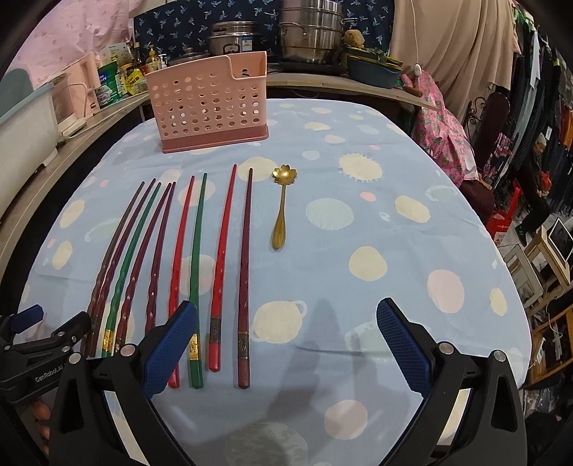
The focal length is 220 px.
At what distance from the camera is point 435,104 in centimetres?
70.5

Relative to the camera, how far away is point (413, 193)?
25.2cm

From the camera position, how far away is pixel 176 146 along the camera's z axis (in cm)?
31.4

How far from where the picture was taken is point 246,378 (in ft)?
0.41

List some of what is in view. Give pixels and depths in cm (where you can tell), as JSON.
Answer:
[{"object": "small gold flower-headed spoon", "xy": [281, 208], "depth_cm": 22.7}, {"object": "steamer", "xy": [311, 32]}]

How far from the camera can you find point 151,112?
2.050ft

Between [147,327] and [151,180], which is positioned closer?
[147,327]

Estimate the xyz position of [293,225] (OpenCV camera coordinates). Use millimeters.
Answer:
(6, -15, 213)

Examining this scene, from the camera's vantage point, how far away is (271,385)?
124 mm

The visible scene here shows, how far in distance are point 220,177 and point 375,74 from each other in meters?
0.78

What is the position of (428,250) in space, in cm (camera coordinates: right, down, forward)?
(14.3, 1.0, 19.4)

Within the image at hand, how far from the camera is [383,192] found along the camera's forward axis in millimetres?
249

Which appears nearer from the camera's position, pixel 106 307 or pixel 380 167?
pixel 106 307

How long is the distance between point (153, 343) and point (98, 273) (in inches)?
7.03

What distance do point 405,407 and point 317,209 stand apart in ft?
0.66

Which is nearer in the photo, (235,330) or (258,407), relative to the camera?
(258,407)

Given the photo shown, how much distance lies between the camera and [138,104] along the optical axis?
450mm
